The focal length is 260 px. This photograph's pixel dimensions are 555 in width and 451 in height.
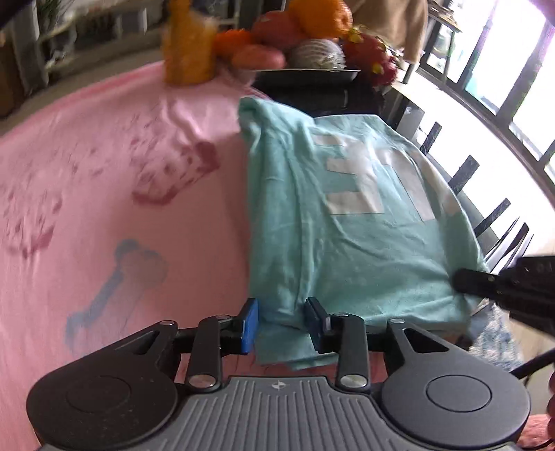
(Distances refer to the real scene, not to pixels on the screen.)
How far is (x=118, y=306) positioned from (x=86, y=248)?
0.218 feet

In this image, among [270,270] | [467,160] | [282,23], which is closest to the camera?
[270,270]

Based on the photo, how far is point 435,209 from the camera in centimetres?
20.4

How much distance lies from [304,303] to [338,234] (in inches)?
2.05

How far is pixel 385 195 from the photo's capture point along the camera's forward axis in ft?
0.631

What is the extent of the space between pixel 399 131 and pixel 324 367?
372mm

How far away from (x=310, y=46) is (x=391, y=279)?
387 millimetres

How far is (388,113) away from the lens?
386 mm

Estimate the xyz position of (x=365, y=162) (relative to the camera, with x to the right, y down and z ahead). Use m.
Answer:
(0.072, -0.069, 0.203)

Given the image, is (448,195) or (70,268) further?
(448,195)

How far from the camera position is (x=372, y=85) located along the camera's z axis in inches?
16.63

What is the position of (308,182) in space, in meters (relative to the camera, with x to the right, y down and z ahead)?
(0.021, -0.044, 0.180)

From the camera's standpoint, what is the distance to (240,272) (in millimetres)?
186

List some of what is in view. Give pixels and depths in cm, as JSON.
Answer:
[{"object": "fruit bowl", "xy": [305, 70], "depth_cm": 34.0}, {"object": "orange bottle", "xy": [188, 45], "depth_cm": 27.9}, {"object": "pink cloth", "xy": [104, 167], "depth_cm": 22.8}, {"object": "teal T-shirt", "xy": [351, 221], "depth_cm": 17.4}]

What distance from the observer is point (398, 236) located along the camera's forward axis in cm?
17.9

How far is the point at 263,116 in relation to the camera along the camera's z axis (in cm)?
20.1

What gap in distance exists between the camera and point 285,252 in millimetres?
158

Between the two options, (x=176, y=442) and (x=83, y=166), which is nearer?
(x=176, y=442)
